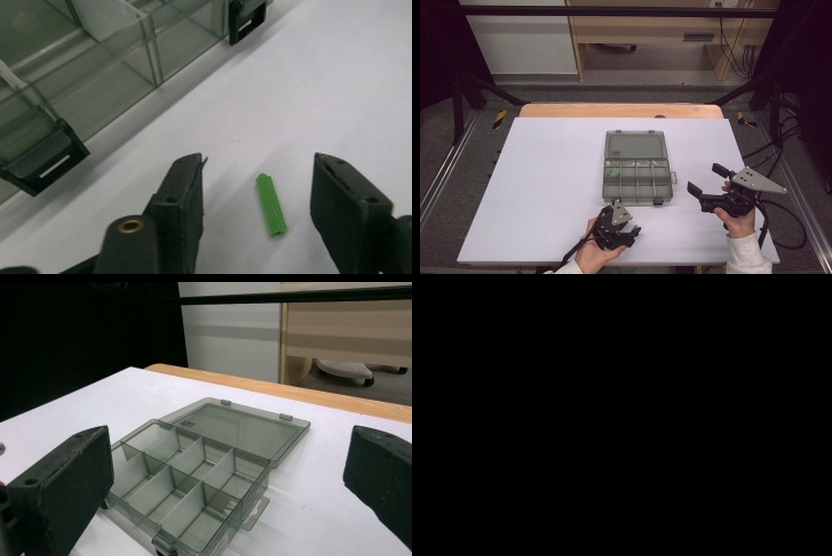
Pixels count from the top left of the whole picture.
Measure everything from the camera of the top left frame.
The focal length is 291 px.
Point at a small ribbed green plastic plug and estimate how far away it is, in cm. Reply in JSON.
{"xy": [270, 203], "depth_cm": 11.8}
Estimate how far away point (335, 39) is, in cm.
16.9
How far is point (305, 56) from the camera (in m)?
0.16
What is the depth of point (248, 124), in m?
0.14
